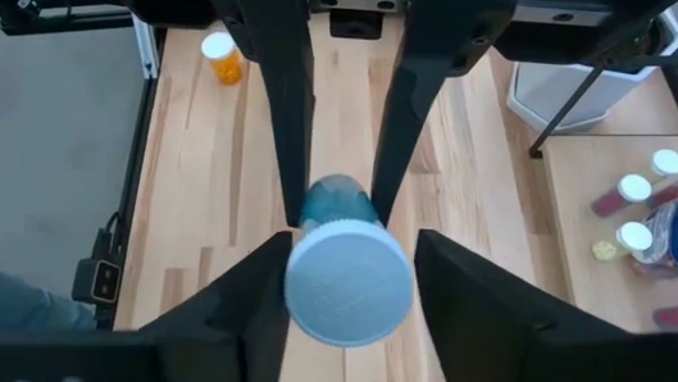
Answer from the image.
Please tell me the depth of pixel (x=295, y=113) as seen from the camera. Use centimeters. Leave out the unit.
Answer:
13.1
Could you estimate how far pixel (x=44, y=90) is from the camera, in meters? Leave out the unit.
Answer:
1.649
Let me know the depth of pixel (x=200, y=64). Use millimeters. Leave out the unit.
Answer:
628
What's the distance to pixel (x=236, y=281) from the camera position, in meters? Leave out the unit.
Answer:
0.074
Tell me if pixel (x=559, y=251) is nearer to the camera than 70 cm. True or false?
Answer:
True
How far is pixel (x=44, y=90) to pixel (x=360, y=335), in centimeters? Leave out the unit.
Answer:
204.4
